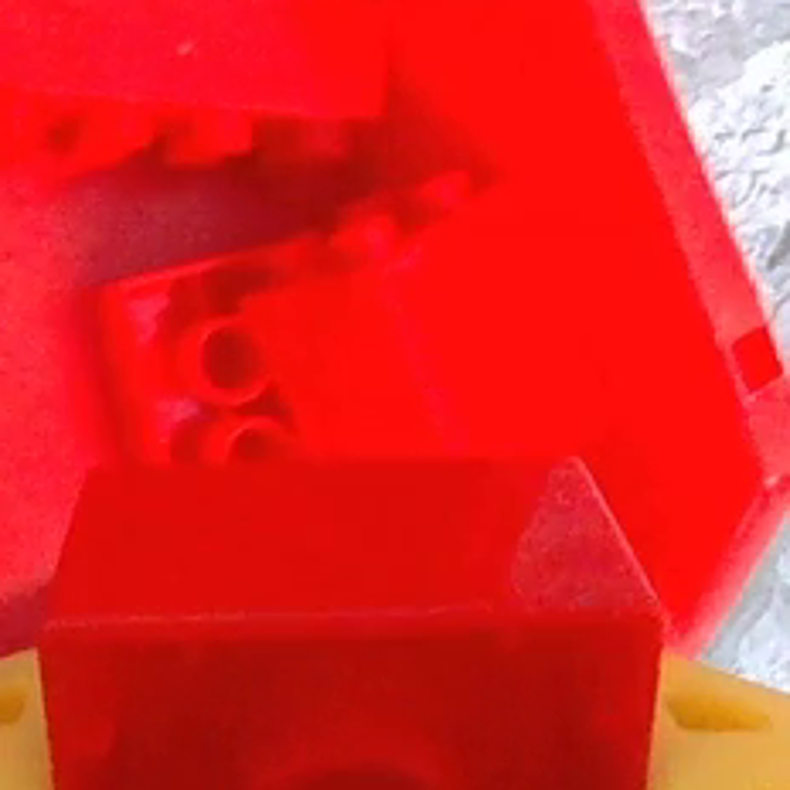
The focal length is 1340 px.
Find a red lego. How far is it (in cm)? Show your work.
Location: (349, 692)
Edge pixels: (52, 752), (648, 752)
Span in the image = 648 - 52 = 596 px
Real span ≈ 3.0 cm
Depth = focal length · real span / span in the image = 1340 · 3.0 / 596 = 6.7 cm
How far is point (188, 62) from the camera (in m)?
0.194
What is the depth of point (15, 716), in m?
0.080
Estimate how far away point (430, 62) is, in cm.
19.8
